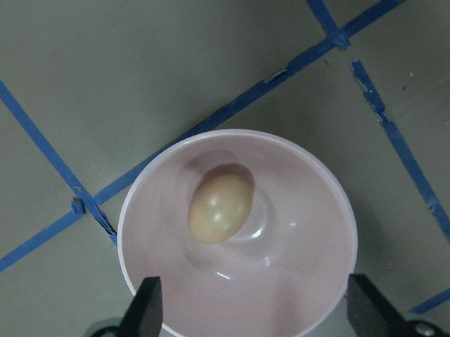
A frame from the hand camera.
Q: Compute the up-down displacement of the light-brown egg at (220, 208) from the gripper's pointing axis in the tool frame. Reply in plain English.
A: Relative to where the jaws point in the wrist view, the light-brown egg at (220, 208) is 2.2 cm up.
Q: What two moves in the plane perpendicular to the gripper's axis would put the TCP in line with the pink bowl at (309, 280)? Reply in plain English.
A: The alignment correction needed for the pink bowl at (309, 280) in the end effector's frame is 4.7 cm right and 2.9 cm down.
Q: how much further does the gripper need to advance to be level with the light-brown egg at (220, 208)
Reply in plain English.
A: To be level with the light-brown egg at (220, 208), the gripper must still advance 7.4 cm.
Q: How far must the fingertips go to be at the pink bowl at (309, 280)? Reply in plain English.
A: The distance separating the pink bowl at (309, 280) from the fingertips is 8.9 cm.
